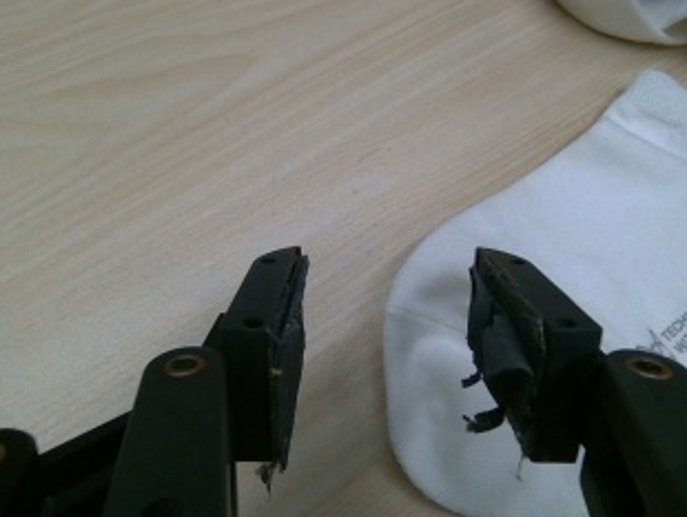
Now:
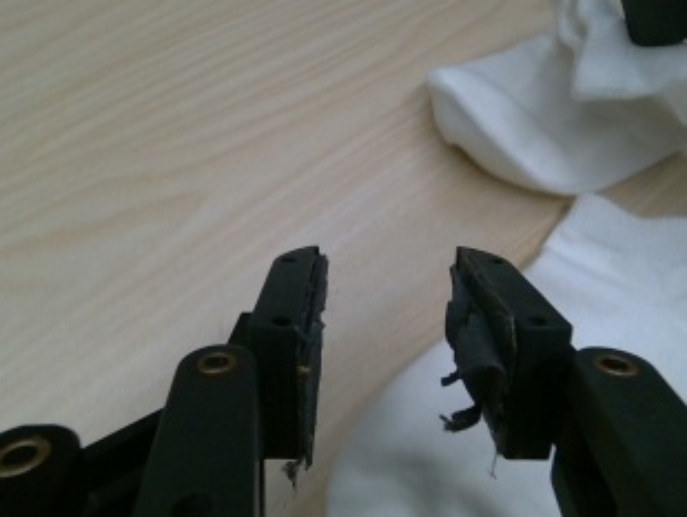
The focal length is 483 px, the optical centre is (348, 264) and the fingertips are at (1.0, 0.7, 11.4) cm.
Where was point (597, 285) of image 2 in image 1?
[655, 154]
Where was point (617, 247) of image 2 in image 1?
[676, 123]
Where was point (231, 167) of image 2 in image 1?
[282, 33]
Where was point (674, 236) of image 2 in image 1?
out of view
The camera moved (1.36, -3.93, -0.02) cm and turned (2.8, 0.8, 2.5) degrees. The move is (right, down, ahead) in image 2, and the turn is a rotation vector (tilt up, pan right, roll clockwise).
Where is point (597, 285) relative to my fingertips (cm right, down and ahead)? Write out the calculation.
Same point in image 1: (655, 154)
Lens distortion: small
With the camera's turn undone = (655, 154) rotated by (-2.8, -0.8, -2.5) degrees = (638, 167)
Shift in y = 167 - 285 = -118 px
Pixels from centre = 167 - 264 = -97 px
Depth = (focal length * move down - pixels from centre * move ahead) / shift = (483 * (-3.93) - (-97) * (-0.02)) / (-118) = (-1898.19 - 1.94) / (-118) = -1900.13 / (-118) = 16.1 cm
Right of the camera = (x - centre x) * depth / focal length = (597 - 348) * 16.1 / 483 = 8.3 cm
Down from the camera = (y - centre y) * depth / focal length = (285 - 264) * 16.1 / 483 = 0.7 cm
From the fingertips = (right, down, depth) - fingertips = (8.3, 0.7, 16.1) - (1.0, 0.7, 11.4) = (7.3, 0.0, 4.7) cm
Would closing now pinch that exact spot? no
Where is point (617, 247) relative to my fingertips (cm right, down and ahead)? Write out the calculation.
Same point in image 1: (676, 123)
Lens distortion: small
With the camera's turn undone = (676, 123) rotated by (-2.8, -0.8, -2.5) degrees = (656, 136)
Shift in y = 136 - 247 = -111 px
Pixels from centre = 136 - 264 = -128 px
Depth = (focal length * move down - pixels from centre * move ahead) / shift = (483 * (-3.93) - (-128) * (-0.02)) / (-111) = (-1898.19 - 2.56) / (-111) = -1900.75 / (-111) = 17.1 cm
Right of the camera = (x - centre x) * depth / focal length = (617 - 348) * 17.1 / 483 = 9.5 cm
Down from the camera = (y - centre y) * depth / focal length = (247 - 264) * 17.1 / 483 = -0.6 cm
From the fingertips = (right, down, depth) - fingertips = (9.5, -0.6, 17.1) - (1.0, 0.7, 11.4) = (8.5, -1.3, 5.7) cm
Would closing now pinch that exact spot? no
